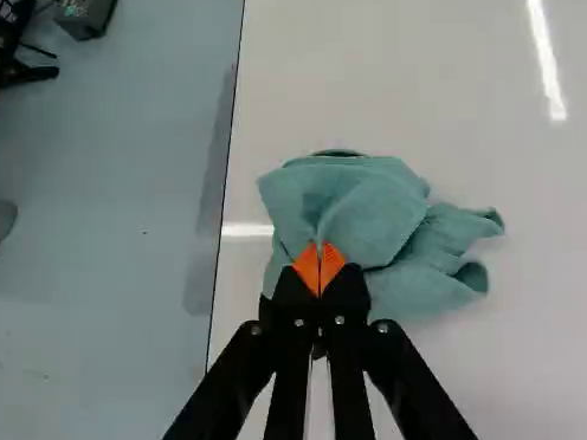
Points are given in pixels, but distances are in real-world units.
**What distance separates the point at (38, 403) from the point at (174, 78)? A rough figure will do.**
161 centimeters

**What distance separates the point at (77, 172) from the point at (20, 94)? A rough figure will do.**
95 centimeters

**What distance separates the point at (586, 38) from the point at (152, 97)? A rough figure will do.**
172 centimeters

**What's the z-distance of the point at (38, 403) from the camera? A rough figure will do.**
128 centimeters

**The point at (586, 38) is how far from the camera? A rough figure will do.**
24 centimeters

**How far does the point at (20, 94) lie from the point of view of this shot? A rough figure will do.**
193 centimeters

